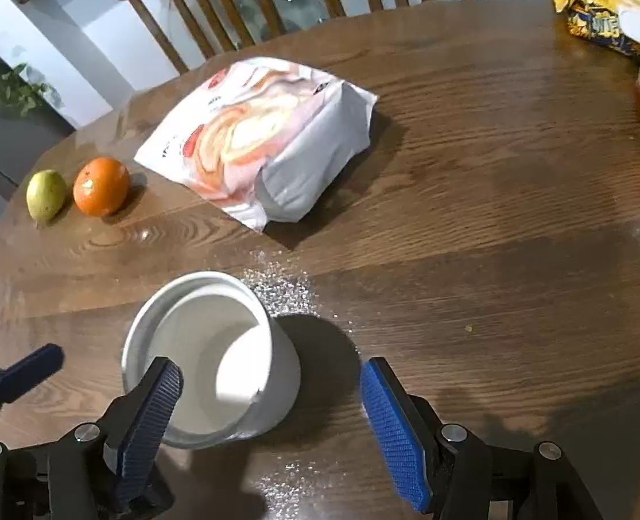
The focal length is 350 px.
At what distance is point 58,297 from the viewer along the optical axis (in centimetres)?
28.9

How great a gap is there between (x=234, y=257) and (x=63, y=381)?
7.83 inches

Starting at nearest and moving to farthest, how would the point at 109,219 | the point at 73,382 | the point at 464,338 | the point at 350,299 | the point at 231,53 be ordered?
the point at 464,338 < the point at 350,299 < the point at 73,382 < the point at 109,219 < the point at 231,53

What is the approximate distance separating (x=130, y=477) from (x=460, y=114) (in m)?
0.295

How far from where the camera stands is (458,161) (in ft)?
0.755

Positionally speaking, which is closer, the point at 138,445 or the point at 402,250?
the point at 138,445

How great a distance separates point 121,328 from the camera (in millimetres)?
247

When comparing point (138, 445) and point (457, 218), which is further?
point (457, 218)

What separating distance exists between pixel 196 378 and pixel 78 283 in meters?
0.193

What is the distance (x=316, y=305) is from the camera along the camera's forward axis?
21.3 cm

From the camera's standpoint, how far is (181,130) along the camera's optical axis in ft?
1.006

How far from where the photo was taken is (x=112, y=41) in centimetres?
99.8

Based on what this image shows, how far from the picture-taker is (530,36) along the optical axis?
0.897ft

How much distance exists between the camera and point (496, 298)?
0.604ft

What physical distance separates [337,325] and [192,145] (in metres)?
0.173

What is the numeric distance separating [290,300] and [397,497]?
0.133 metres

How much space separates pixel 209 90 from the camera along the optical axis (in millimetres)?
330

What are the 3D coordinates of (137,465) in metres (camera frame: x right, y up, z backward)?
(-0.045, -0.054, -0.071)

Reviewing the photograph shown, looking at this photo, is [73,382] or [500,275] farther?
[73,382]

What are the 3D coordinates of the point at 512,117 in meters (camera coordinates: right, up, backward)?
(0.156, 0.111, -0.234)

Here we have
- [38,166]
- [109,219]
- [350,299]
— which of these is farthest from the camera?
[38,166]

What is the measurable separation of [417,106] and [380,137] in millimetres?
46

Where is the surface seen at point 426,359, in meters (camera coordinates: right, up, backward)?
(0.059, -0.053, -0.181)
